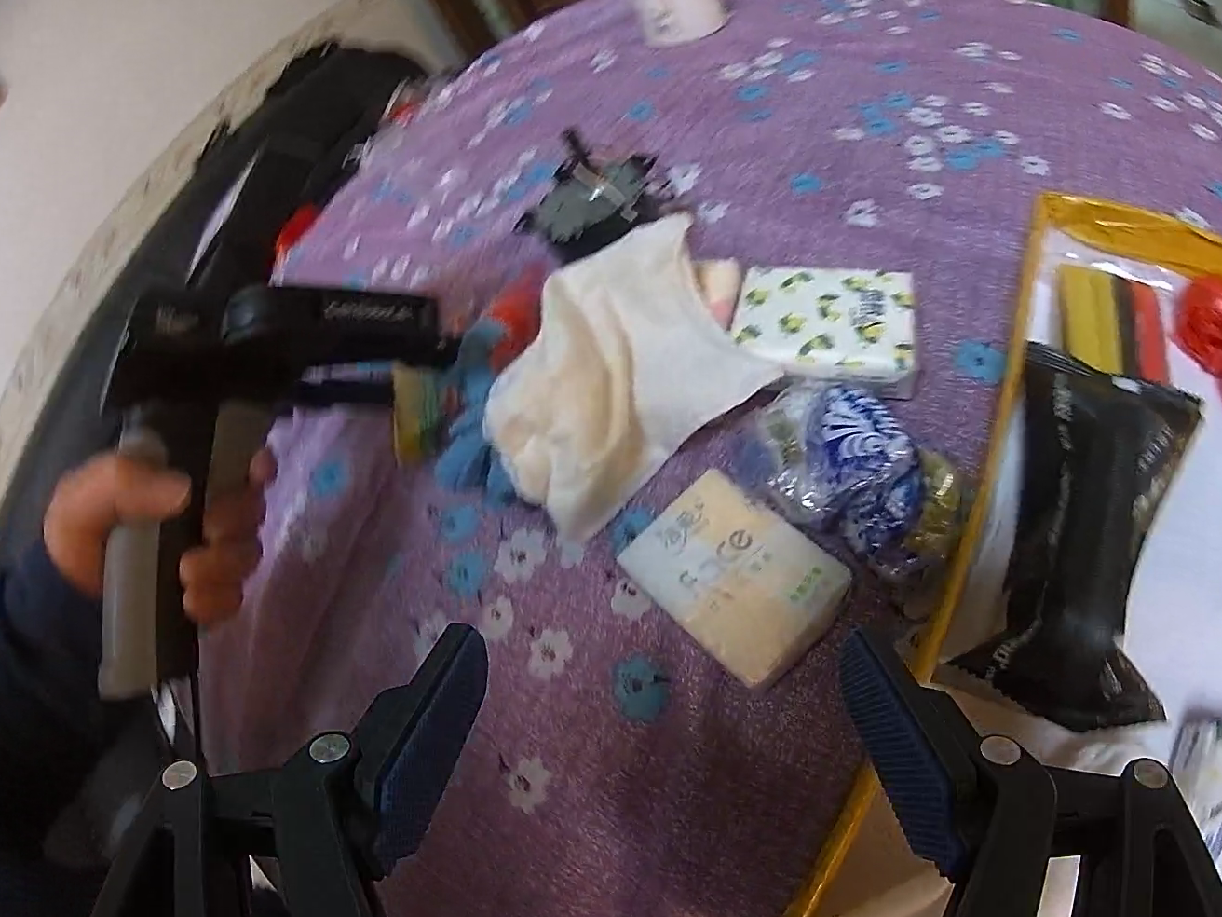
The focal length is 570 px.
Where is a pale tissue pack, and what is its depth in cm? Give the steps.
Pixel: (734, 572)
Opposite edges: (687, 632), (787, 521)
Apparent size = √((787 − 687)² + (632 − 521)²) = 149 px
Physical size ≈ 4.9 cm
Distance from the camera = focal length × physical size / apparent size = 570 × 4.9 / 149 = 18.7 cm
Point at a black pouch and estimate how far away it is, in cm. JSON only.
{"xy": [1079, 523], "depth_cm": 12.8}
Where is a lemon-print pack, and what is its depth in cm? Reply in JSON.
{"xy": [826, 323], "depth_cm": 20.8}
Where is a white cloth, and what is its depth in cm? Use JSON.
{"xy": [631, 365], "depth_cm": 22.4}
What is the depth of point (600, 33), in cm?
51.9
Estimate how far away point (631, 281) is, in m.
0.222
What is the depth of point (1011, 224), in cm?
23.2
